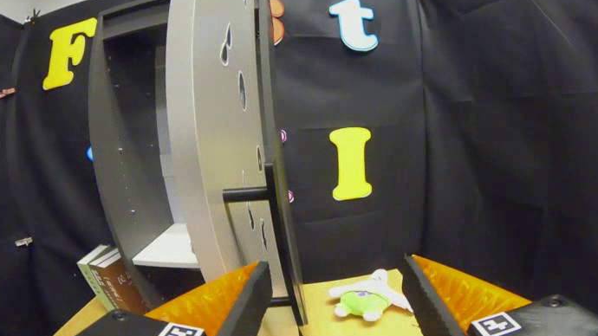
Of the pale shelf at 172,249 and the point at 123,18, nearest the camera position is the point at 123,18.
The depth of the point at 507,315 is 6.3 cm.
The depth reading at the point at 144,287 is 59.1 cm.
